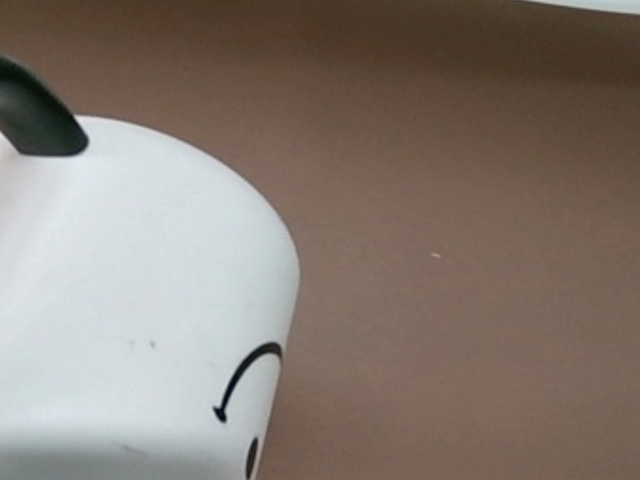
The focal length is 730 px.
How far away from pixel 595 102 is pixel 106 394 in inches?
19.82

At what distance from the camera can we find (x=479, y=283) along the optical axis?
503 mm

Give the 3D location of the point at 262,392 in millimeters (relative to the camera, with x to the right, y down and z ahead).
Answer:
(-12, 32, 150)

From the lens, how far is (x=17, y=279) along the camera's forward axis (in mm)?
126

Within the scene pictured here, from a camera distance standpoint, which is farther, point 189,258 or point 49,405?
point 189,258

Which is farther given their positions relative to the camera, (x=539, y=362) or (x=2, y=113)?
(x=539, y=362)

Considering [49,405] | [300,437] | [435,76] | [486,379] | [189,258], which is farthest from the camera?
[435,76]

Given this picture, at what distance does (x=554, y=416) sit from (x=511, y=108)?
0.712ft

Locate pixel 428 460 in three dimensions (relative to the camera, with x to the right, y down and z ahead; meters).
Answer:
(0.070, 0.144, 0.471)

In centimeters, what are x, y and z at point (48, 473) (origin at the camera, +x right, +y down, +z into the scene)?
(-4.4, 3.8, 11.3)

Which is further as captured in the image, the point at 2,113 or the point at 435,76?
the point at 435,76

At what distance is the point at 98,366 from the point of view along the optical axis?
123mm

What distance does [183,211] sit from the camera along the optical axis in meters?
0.143

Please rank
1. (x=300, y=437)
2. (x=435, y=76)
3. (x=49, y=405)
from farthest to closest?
(x=435, y=76) > (x=300, y=437) > (x=49, y=405)

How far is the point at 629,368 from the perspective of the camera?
0.510 m

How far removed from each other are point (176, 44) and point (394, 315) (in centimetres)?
23.4

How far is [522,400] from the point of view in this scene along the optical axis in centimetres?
49.1

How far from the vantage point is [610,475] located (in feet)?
1.611

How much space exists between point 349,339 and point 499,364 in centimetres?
10.4

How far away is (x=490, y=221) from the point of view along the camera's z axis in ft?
1.687

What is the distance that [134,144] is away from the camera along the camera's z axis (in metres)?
0.148

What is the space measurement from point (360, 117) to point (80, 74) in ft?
0.625

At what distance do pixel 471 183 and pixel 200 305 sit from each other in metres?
0.404
